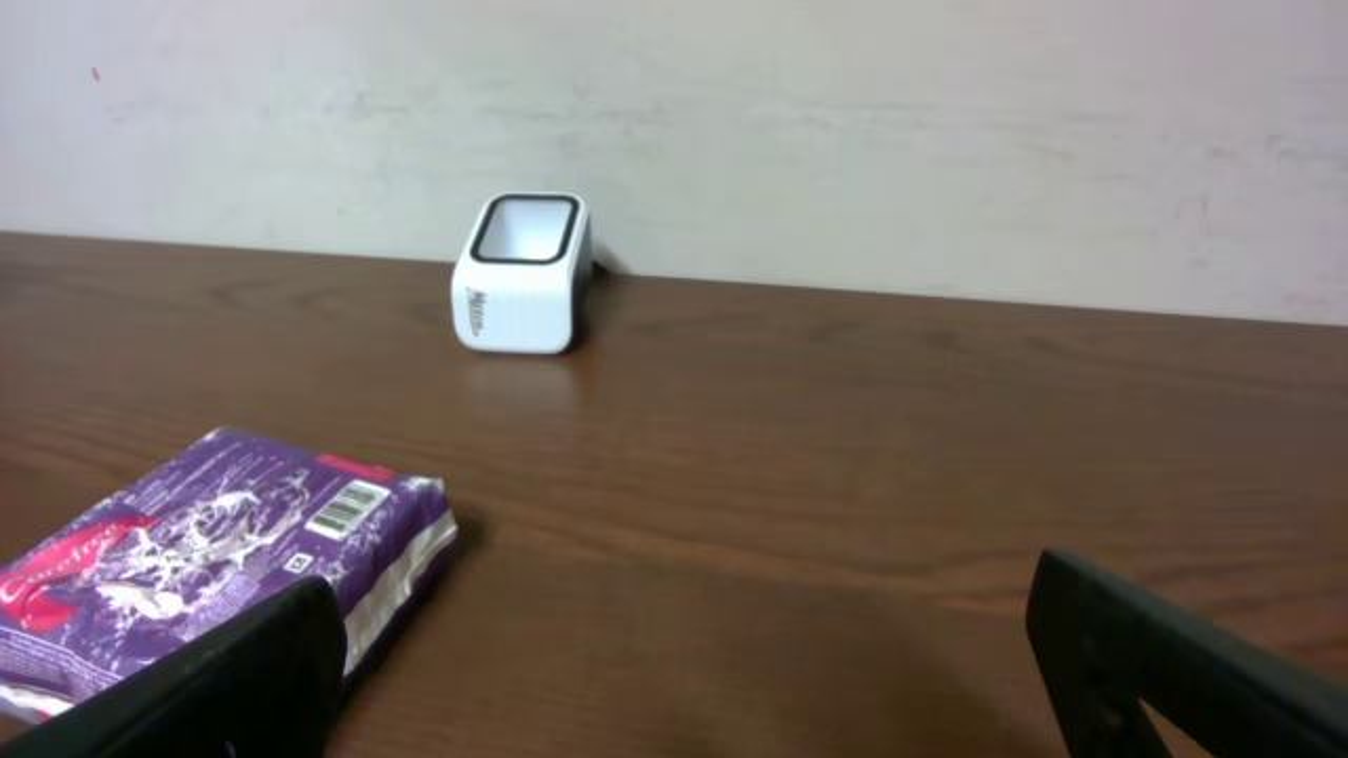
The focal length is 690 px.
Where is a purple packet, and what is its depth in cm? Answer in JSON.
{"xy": [255, 514], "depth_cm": 26.6}
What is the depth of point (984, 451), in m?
0.398
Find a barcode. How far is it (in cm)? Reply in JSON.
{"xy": [333, 523], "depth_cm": 26.7}
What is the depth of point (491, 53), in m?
0.552
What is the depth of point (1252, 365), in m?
0.478
